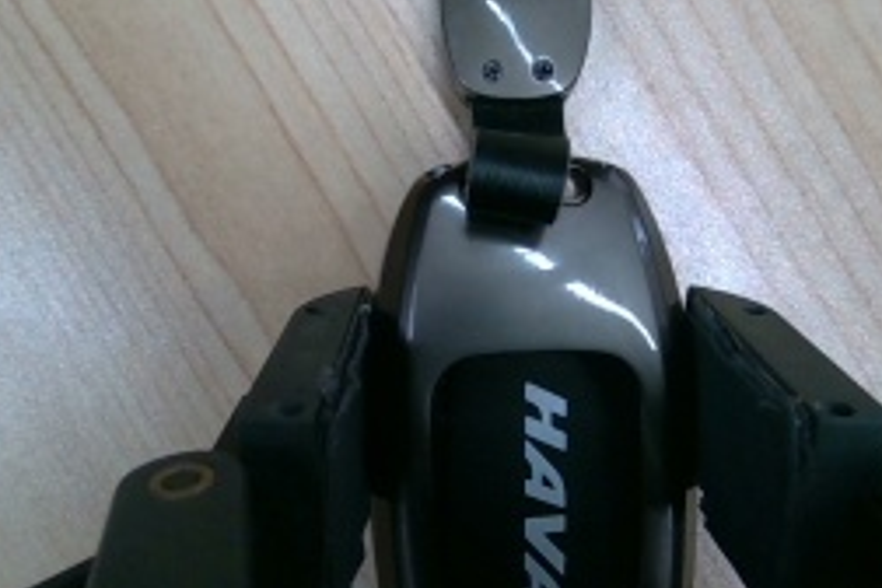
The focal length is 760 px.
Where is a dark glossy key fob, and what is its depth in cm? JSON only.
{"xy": [530, 509], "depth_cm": 8.4}
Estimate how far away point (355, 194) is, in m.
0.112
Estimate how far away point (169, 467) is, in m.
0.068
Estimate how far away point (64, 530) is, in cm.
11.3
